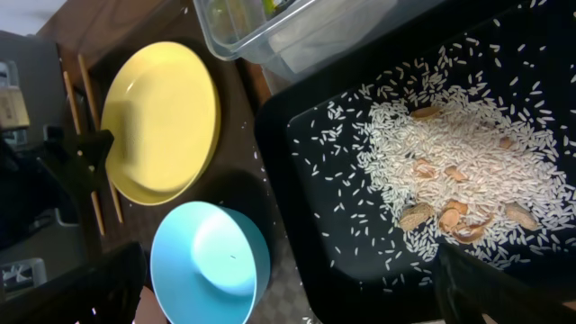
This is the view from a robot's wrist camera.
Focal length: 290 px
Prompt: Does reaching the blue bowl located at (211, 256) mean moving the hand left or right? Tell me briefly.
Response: The blue bowl located at (211, 256)? left.

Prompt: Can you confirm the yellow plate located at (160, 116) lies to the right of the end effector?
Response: no

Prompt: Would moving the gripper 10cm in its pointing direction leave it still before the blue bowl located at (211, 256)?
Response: yes

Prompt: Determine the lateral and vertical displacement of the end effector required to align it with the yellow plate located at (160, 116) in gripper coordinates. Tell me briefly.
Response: Move 14.9cm left and 2.4cm down.

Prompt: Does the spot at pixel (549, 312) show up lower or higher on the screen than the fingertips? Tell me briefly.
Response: The spot at pixel (549, 312) is lower in the image.

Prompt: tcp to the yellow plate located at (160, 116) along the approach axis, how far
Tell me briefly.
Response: About 26.0cm along the axis.

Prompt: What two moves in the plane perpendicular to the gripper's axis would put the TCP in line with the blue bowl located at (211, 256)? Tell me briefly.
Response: You'd move 7.7cm left and 14.2cm down.

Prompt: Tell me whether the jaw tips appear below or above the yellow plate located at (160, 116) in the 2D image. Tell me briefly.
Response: In the 2D image, the jaw tips are below the yellow plate located at (160, 116).

